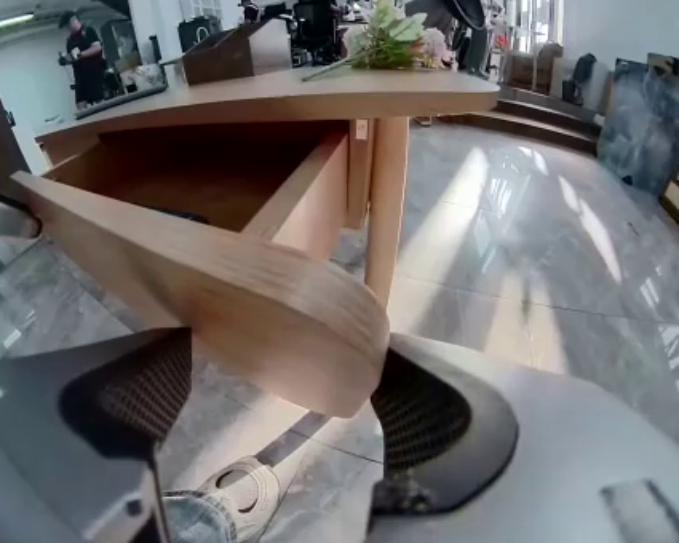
The z-distance from the camera to the table leg at column 389, row 210 is 0.226 m.
When point column 475, row 323 and point column 154, row 66 are compared by camera distance, the farther is point column 154, row 66.
From the viewpoint of this photo, point column 398, row 297 is 0.567 m away.
Of point column 248, row 55 and point column 178, row 11, the more distant from the viewpoint is point column 178, row 11.
The 3D distance between point column 154, row 66 and the table leg at column 389, row 210 comes to 3.955 m.
The range from the camera to point column 381, row 69 is 0.280 m.
In the real scene, point column 381, row 69 and point column 475, row 323 are separated by 0.523 m, point to point.
A straight line from point column 178, row 11 to point column 398, row 297 would be 4.580 m long.
